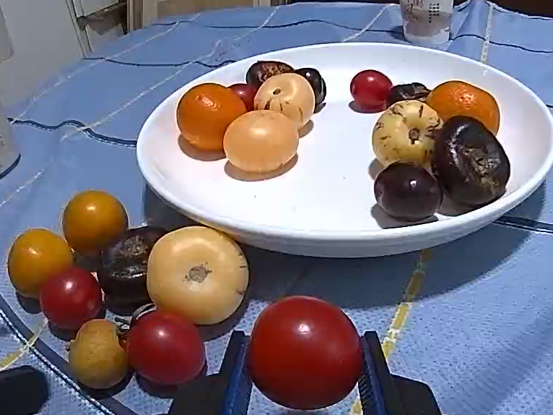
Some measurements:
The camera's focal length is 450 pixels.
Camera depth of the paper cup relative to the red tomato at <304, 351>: farther.
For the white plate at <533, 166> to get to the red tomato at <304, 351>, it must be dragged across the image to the left.
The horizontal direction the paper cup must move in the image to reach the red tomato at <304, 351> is left.
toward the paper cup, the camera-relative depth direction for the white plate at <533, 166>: farther
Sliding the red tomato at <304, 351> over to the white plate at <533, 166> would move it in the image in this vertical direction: up.
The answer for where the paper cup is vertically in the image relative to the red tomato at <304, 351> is up.
